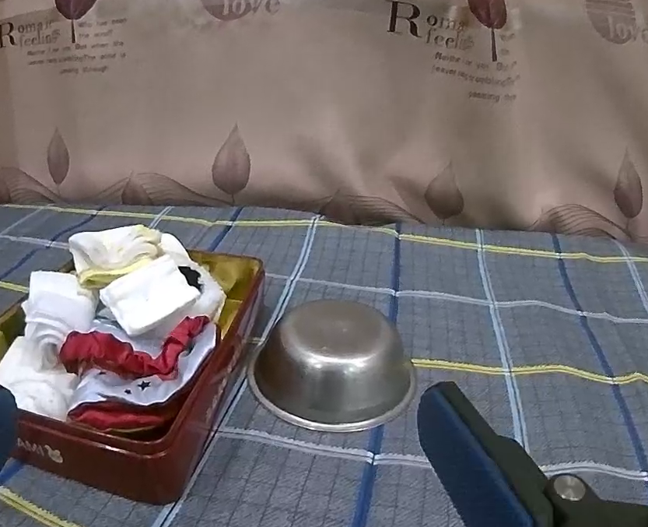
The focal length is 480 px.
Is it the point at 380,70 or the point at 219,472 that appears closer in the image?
the point at 219,472

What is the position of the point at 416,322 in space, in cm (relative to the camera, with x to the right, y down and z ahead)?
(8.6, 5.4, 43.4)

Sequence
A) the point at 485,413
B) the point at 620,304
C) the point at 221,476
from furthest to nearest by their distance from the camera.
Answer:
the point at 620,304 → the point at 485,413 → the point at 221,476

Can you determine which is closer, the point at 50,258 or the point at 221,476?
the point at 221,476

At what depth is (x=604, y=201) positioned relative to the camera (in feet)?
1.89

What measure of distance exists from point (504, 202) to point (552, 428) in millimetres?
332

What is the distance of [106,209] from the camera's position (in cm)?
63.9

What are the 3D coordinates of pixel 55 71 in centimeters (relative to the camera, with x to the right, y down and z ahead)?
(-37.6, -28.1, 57.2)

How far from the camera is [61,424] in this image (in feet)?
0.72

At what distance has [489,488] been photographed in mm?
79

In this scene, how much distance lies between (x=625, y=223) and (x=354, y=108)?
418 mm

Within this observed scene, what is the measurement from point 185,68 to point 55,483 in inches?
19.94

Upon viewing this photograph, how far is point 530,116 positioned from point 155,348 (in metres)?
0.48

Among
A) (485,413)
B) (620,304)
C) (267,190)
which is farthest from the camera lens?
(267,190)

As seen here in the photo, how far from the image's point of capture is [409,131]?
56.4 centimetres

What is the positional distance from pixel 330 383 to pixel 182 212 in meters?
0.40

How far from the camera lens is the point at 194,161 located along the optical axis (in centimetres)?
60.8

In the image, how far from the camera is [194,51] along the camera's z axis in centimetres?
55.0

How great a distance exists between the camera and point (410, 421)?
319 millimetres

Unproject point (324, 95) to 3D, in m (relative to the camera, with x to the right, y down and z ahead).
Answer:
(0.005, -0.203, 0.561)

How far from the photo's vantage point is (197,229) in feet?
1.90

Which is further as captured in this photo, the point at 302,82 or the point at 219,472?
the point at 302,82

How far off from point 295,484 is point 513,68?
0.46 meters
